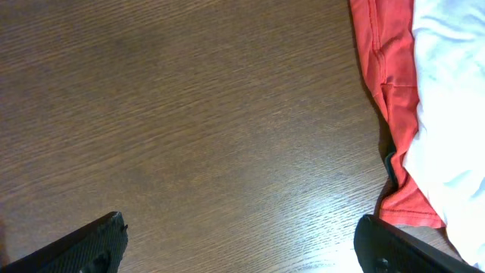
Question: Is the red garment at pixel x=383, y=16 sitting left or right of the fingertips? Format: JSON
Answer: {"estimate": "right"}

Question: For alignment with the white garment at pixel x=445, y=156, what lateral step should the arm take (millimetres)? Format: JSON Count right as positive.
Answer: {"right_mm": 194}

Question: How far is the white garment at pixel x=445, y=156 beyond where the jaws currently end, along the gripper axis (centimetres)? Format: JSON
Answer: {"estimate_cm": 13.2}

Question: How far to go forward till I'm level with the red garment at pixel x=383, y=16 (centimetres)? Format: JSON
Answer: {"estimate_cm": 17.8}

